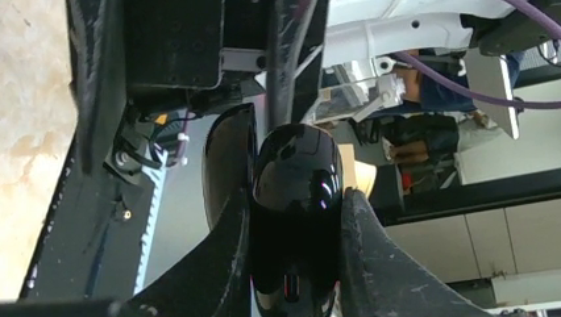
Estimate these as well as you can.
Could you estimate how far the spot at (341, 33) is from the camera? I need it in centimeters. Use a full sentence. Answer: The estimated depth of the spot at (341, 33) from the camera is 47.9 centimeters.
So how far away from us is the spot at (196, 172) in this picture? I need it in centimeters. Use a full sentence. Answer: The estimated depth of the spot at (196, 172) from the camera is 69.5 centimeters.
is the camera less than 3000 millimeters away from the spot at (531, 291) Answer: no
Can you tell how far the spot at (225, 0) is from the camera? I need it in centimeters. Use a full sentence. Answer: Looking through the camera, the spot at (225, 0) is about 22.5 centimeters away.
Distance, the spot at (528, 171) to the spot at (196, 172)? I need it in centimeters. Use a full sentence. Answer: The distance separating the spot at (528, 171) and the spot at (196, 172) is roughly 413.0 centimeters.
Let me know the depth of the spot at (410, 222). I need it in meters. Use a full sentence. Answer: Measured from the camera, the spot at (410, 222) is 4.391 meters away.
